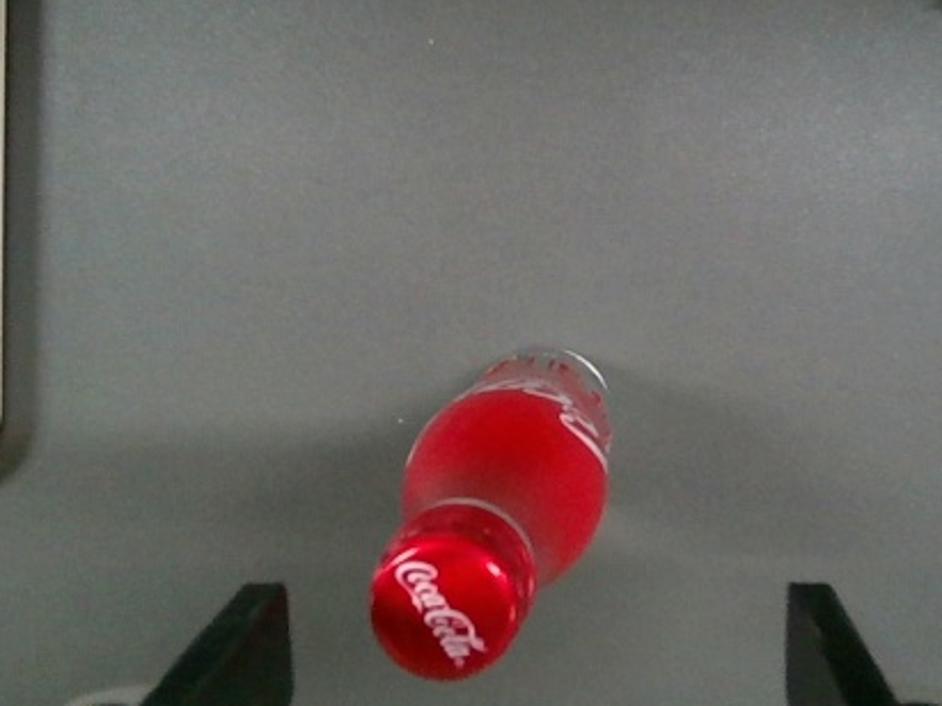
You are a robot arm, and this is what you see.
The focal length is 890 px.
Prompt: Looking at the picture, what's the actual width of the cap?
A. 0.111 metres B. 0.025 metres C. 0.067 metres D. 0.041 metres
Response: B

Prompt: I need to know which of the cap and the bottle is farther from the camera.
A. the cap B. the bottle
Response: B

